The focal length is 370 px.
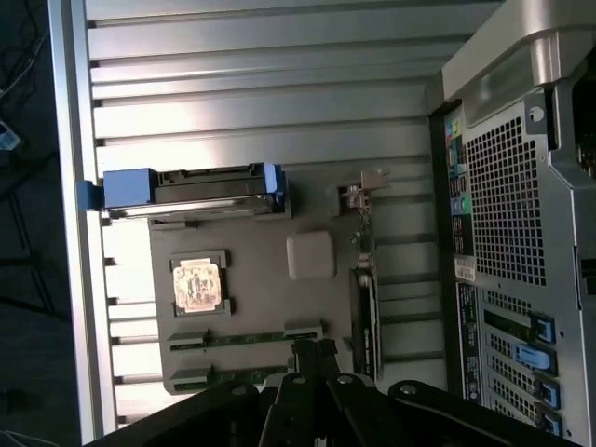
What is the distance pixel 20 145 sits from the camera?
119.7cm

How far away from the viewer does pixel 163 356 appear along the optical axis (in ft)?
1.183

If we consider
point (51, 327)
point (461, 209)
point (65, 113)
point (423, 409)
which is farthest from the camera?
point (51, 327)

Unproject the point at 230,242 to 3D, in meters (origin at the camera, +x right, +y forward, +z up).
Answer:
(-0.065, 0.360, -0.014)

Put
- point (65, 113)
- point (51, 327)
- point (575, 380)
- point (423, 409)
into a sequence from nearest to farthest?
point (423, 409), point (575, 380), point (65, 113), point (51, 327)

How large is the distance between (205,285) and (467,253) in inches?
9.54

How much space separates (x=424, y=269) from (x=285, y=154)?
182mm

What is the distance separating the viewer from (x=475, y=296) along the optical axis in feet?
1.157

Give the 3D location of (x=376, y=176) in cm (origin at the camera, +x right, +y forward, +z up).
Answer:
(5.3, 24.3, 3.4)

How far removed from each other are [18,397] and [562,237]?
62.56 inches

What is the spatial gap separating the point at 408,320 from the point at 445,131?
190mm

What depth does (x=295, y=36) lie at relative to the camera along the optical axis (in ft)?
1.215

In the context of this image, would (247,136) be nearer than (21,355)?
Yes

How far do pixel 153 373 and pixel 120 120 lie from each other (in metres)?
0.258

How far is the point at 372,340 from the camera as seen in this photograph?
0.945 feet

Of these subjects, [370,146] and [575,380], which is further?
[370,146]

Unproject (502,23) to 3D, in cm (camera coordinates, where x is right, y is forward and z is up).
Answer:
(12.9, 22.7, 12.8)

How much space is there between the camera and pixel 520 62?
0.227 meters

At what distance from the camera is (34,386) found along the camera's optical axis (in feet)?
3.979

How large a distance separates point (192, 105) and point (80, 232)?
171 millimetres

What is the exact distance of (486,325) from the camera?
0.339 metres

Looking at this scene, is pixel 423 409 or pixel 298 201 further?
pixel 298 201

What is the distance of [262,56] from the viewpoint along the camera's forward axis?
37.0 cm
